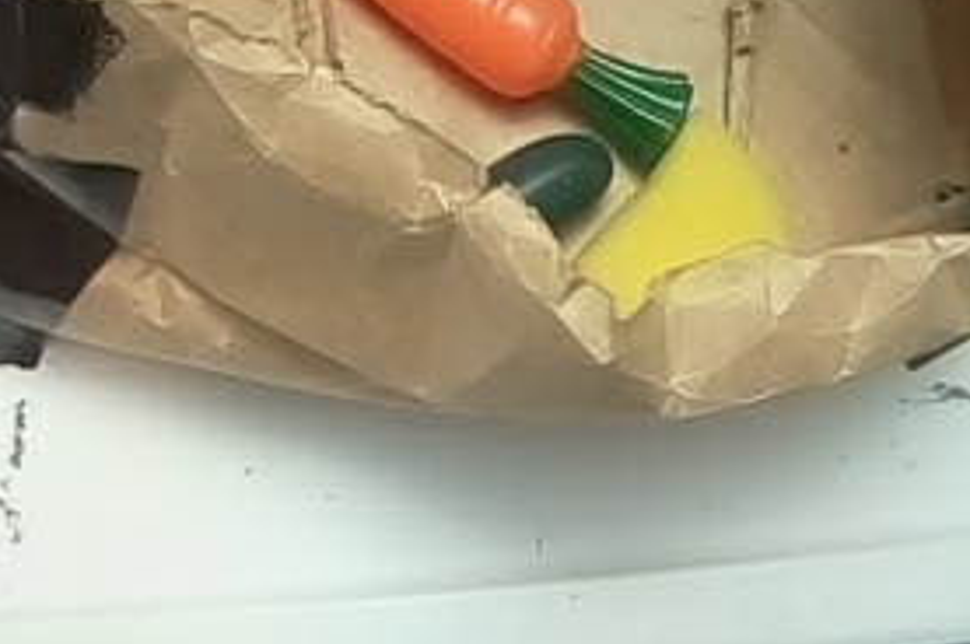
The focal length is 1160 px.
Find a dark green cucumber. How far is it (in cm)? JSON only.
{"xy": [551, 169], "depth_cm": 27.9}
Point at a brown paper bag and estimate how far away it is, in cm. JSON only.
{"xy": [376, 285], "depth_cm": 20.7}
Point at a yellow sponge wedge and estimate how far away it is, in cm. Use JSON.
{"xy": [688, 215], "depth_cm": 27.9}
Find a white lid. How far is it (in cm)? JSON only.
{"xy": [477, 551], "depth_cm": 28.5}
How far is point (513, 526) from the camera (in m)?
0.28
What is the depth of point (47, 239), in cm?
23.5
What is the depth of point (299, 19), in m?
0.30
